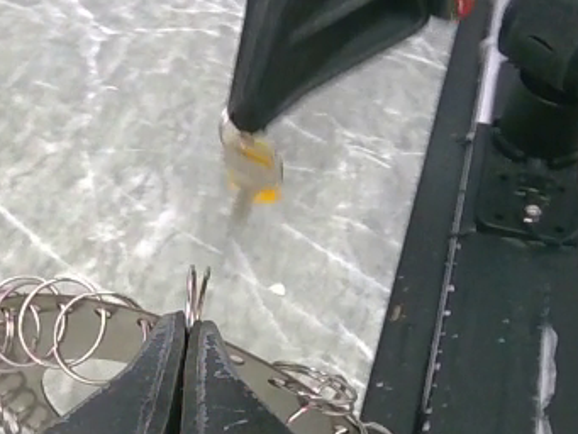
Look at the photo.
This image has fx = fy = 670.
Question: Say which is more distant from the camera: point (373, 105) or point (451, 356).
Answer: Point (373, 105).

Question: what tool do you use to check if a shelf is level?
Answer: a spirit level

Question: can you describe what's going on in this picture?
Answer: a dark pointed arm or gripper reaches in from the top with a blurry silver and yellow item hanging from its tip. below it are another pair of dark jaws and a curved metal strip with wire loops along it. the surface is grey with white marble-like veins, and there's a black frame on the right.

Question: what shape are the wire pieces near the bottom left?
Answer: they're round loops, like a loose spiral.

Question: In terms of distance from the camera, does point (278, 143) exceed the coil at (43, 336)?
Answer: Yes.

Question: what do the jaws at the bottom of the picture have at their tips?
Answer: a couple of thin metal wires or prongs

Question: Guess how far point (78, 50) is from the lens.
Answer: 0.628 m.

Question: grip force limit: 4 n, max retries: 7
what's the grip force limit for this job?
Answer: the grip force limit is 4 n.

